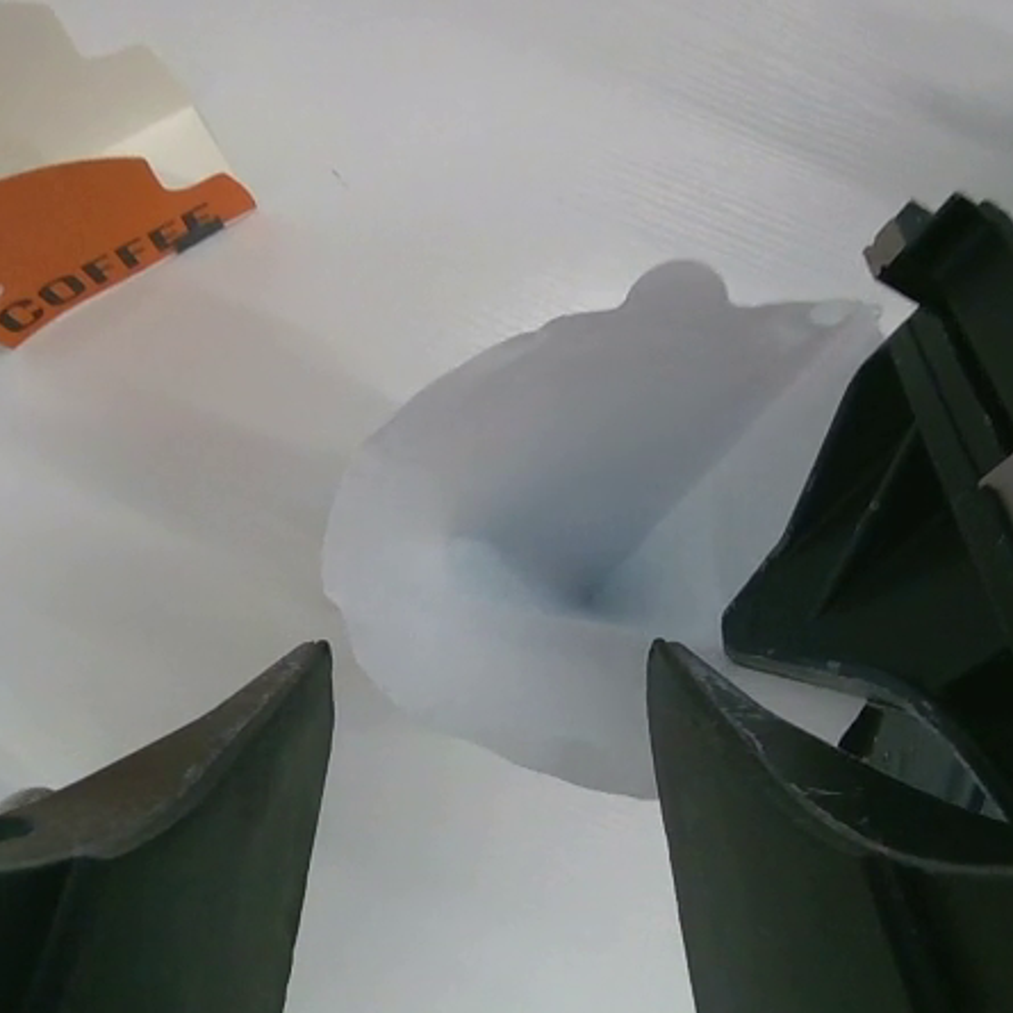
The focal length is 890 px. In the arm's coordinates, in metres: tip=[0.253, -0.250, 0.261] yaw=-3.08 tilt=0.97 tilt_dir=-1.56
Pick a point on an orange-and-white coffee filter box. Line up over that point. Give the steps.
Orange-and-white coffee filter box: at (3, 171)
Where the gripper would land: (450, 641)
Offset right in the picture ≈ -0.144 m
Offset up in the picture ≈ 0.149 m
Picture right, in the arm's axes = (cos(yaw), sin(yaw)) = (cos(-3.08), sin(-3.08)) = (-0.998, -0.062)
Picture up, in the arm's axes = (-sin(yaw), cos(yaw)) = (0.062, -0.998)
Move = offset right * picture right + offset up * picture up = -0.144 * (-0.998, -0.062) + 0.149 * (0.062, -0.998) = (0.153, -0.140) m
Target = tip + move = (0.253, -0.250) + (0.153, -0.140) = (0.406, -0.390) m
Length of the move = sqrt(0.153^2 + (-0.140)^2) = 0.207 m
Already lined up (within 0.02 m)? 0.207 >= 0.02, so no
